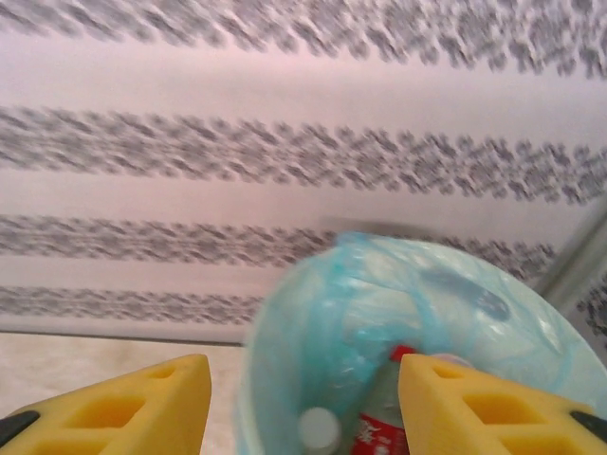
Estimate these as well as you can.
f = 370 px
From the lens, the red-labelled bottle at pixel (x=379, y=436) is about 39 centimeters away.
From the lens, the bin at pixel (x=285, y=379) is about 31 centimeters away.
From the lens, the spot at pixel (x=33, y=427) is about 6 centimeters away.
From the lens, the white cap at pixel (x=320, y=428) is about 35 centimeters away.
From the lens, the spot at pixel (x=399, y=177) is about 39 centimeters away.
